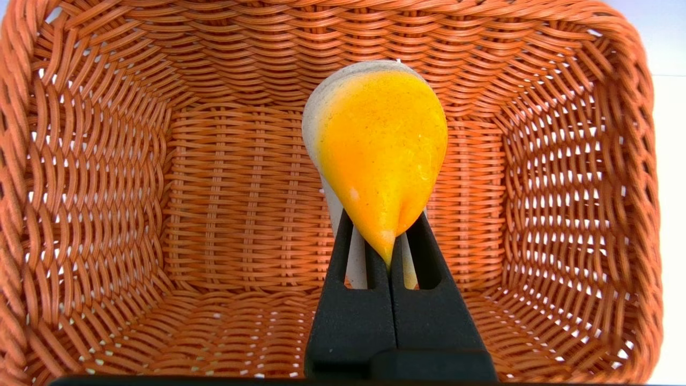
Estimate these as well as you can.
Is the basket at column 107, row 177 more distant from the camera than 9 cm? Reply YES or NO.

YES

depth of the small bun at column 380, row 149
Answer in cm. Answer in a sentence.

The z-distance from the camera to the small bun at column 380, row 149 is 8.7 cm.

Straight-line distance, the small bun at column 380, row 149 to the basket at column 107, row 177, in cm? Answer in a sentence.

In the real scene, the small bun at column 380, row 149 and the basket at column 107, row 177 are separated by 16.2 cm, point to point.

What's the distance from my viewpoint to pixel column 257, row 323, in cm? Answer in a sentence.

Pixel column 257, row 323 sits 19.3 cm from the camera.

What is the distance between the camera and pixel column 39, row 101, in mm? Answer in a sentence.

Pixel column 39, row 101 has a depth from the camera of 148 mm.

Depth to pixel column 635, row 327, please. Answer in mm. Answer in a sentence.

Pixel column 635, row 327 is at a depth of 162 mm.

